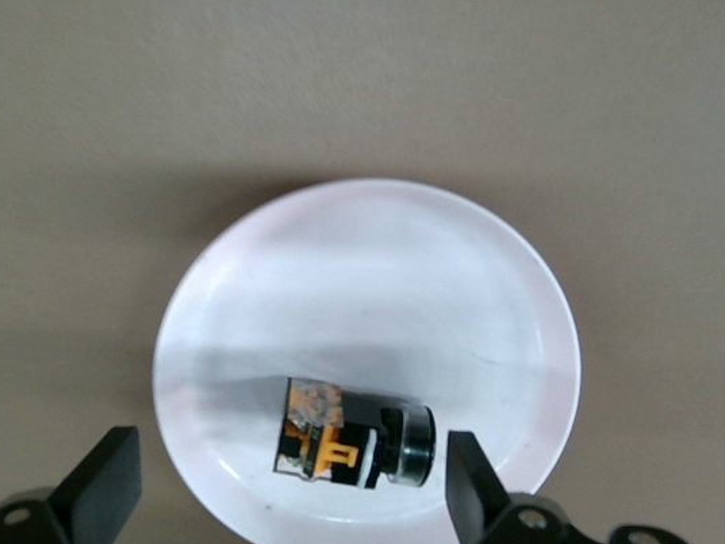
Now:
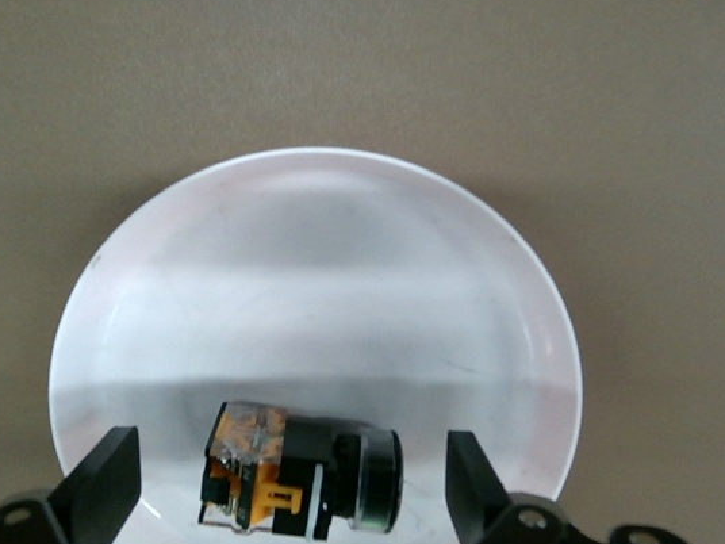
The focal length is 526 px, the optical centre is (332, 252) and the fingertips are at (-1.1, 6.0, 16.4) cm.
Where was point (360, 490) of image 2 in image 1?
[402, 452]
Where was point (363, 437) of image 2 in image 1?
[404, 411]
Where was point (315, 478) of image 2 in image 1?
[370, 440]
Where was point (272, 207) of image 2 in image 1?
[341, 222]
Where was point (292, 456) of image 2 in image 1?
[351, 422]
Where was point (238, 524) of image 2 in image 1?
[305, 473]
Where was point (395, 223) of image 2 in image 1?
[438, 240]
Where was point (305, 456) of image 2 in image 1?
[360, 422]
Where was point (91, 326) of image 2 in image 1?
[190, 310]
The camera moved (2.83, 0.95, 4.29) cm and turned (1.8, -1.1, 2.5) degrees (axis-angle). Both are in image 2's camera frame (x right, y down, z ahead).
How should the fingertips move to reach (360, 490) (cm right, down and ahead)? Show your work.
Same point in image 1: (402, 452)
Lens distortion: small
Corrected for the turn = (402, 452) rotated by (-1.8, 1.1, -2.5) degrees = (422, 468)
Disparity in x = 422 − 360 = 62 px
Pixels from centre = 422 − 332 = 90 px
Depth = (focal length × move right − pixels from centre × move ahead) ÷ disparity = (526 × 2.83 − 90 × 4.29) ÷ 62 = (1488.58 − 386.1) ÷ 62 = 1102.48 ÷ 62 = 17.8 cm
Right of the camera = (x − centre x) × depth ÷ focal length = (360 − 332) × 17.8 ÷ 526 = 0.9 cm
Down from the camera = (y − centre y) × depth ÷ focal length = (490 − 252) × 17.8 ÷ 526 = 8.1 cm
Offset = (right, down, depth) − fingertips = (0.9, 8.1, 17.8) − (-1.1, 6.0, 16.4) = (2.0, 2.1, 1.4) cm
Would the fingertips close on that exact spot? no
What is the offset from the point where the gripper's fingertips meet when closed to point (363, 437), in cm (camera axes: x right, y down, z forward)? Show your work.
Same point in image 1: (404, 411)
Lens distortion: small
Corrected for the turn = (404, 411) rotated by (-1.8, 1.1, -2.5) degrees = (422, 426)
Disparity in x = 422 − 363 = 59 px
Pixels from centre = 422 − 332 = 90 px
Depth = (focal length × move right − pixels from centre × move ahead) ÷ disparity = (526 × 2.83 − 90 × 4.29) ÷ 59 = (1488.58 − 386.1) ÷ 59 = 1102.48 ÷ 59 = 18.7 cm
Right of the camera = (x − centre x) × depth ÷ focal length = (363 − 332) × 18.7 ÷ 526 = 1.1 cm
Down from the camera = (y − centre y) × depth ÷ focal length = (437 − 252) × 18.7 ÷ 526 = 6.6 cm
Offset = (right, down, depth) − fingertips = (1.1, 6.6, 18.7) − (-1.1, 6.0, 16.4) = (2.2, 0.6, 2.3) cm
Would the fingertips close on that exact spot? no
